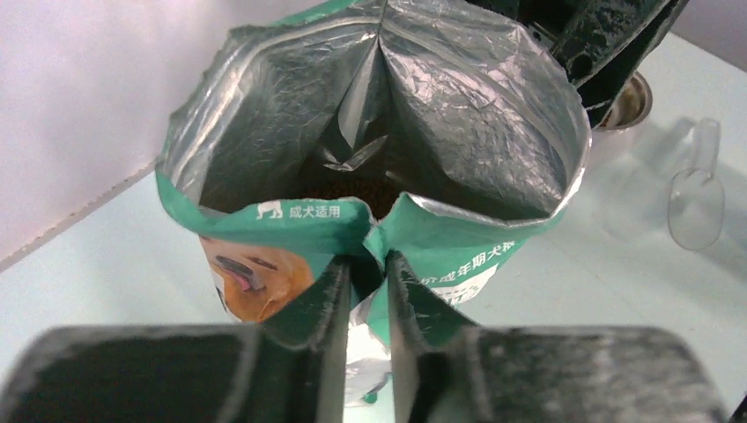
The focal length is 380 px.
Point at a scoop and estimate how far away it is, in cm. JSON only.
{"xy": [696, 189], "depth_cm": 49.5}
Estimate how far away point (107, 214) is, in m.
0.534
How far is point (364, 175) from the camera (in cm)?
22.9
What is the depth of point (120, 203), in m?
0.540
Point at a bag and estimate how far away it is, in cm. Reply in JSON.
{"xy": [397, 101], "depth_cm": 18.8}
